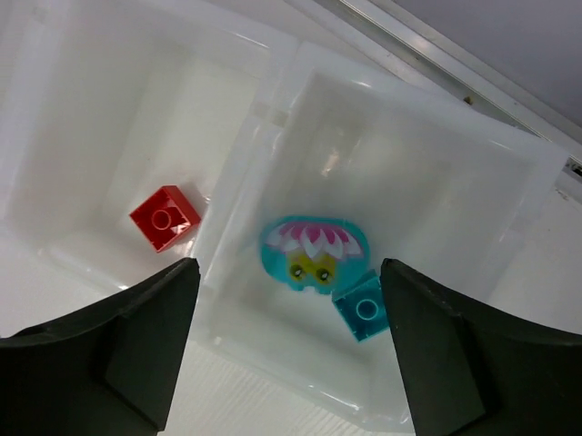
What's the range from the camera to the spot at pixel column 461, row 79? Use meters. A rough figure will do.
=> 0.23 m
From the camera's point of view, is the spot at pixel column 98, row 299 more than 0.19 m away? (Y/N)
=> Y
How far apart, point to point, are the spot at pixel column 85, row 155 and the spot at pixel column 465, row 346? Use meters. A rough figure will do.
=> 0.22 m
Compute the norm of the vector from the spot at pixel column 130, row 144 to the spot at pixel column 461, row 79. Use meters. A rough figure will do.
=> 0.22 m
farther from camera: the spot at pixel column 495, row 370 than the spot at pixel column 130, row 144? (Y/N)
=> N
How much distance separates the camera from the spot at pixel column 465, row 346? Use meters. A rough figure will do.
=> 0.08 m
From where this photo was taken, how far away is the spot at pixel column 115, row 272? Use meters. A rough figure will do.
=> 0.22 m
